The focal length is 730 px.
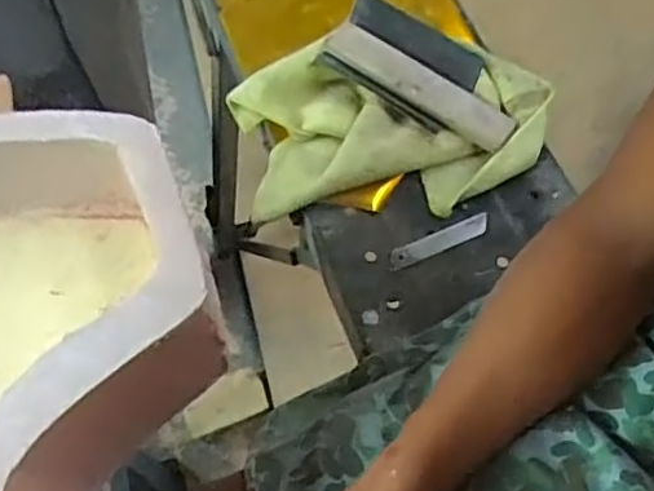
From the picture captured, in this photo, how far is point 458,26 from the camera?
75.3 cm

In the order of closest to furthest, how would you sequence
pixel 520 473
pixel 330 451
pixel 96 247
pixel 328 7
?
pixel 520 473 < pixel 330 451 < pixel 96 247 < pixel 328 7

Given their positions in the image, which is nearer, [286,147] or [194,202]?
[286,147]

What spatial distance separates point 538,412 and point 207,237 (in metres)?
1.028

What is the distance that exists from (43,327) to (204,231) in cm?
92.6

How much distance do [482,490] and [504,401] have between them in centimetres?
5.8

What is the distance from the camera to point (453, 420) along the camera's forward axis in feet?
1.434

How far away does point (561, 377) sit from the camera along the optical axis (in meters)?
0.467

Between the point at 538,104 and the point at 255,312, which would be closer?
the point at 538,104

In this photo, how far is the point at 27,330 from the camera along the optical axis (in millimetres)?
512

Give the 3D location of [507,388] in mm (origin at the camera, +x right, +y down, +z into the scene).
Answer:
(117, 93, 457)

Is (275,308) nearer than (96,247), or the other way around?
(96,247)

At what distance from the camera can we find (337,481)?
48.0 cm

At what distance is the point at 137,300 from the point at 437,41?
1.380 feet

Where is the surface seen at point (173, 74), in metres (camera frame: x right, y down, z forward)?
(-0.337, -0.378, 1.670)

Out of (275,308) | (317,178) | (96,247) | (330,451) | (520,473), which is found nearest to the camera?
(520,473)

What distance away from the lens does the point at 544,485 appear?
44.3 centimetres

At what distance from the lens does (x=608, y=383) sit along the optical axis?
1.506 ft

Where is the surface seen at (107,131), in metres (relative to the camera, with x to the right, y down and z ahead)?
(-0.142, -0.074, 0.492)

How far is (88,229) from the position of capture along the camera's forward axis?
0.550 metres

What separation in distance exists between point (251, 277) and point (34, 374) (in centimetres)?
99.0

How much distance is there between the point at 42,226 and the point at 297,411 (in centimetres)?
24.0

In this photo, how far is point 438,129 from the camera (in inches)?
26.93
